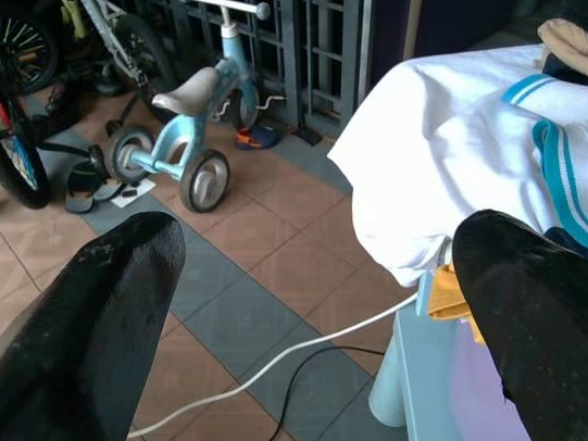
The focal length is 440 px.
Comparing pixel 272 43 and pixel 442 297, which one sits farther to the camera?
pixel 272 43

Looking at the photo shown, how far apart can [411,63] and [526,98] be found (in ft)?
0.485

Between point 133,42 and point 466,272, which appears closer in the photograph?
point 466,272

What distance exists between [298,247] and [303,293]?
0.440 ft

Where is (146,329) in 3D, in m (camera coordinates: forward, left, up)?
(0.081, 0.027, -0.020)

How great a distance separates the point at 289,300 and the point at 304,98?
0.670 meters

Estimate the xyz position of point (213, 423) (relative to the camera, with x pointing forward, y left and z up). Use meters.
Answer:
(0.866, 0.154, -0.390)

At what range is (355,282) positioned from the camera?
3.378 ft

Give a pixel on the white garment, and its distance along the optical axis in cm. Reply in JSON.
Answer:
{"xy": [463, 158], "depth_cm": 31.2}

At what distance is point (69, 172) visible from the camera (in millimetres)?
1361

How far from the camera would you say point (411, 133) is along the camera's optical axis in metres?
0.370

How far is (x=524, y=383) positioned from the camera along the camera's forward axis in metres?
0.077

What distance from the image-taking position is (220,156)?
1.175 meters

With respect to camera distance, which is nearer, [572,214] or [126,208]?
[572,214]

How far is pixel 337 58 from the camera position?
121.4 cm

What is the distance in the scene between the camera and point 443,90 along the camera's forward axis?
396 mm

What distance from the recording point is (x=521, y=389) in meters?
0.079

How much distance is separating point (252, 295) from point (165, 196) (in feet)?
1.446
